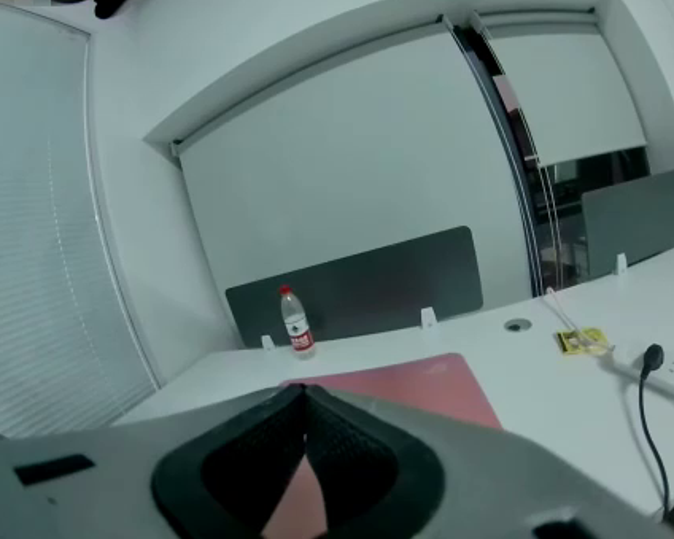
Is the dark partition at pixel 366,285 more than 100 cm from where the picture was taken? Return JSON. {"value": false}
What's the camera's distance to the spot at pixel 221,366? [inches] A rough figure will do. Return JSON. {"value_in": 30}
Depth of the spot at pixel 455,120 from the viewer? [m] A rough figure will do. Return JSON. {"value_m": 0.72}
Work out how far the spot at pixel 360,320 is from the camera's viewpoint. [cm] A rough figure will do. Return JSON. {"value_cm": 73}
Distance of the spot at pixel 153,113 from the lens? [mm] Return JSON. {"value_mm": 778}
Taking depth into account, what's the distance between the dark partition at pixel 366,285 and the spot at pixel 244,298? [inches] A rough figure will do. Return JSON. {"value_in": 17}
